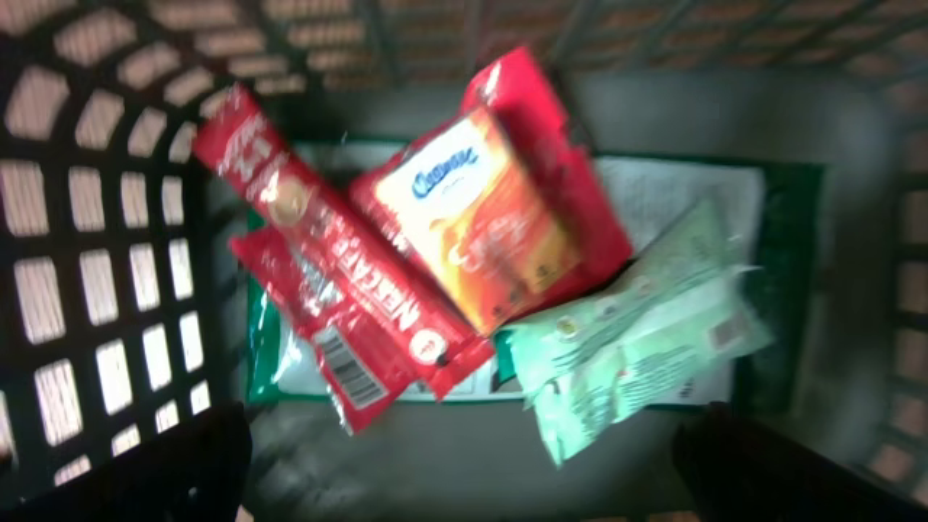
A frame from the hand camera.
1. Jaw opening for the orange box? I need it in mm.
roughly 51 mm
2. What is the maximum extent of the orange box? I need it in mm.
roughly 71 mm
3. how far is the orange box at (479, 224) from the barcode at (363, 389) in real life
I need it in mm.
roughly 102 mm
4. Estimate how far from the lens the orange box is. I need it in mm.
roughly 176 mm
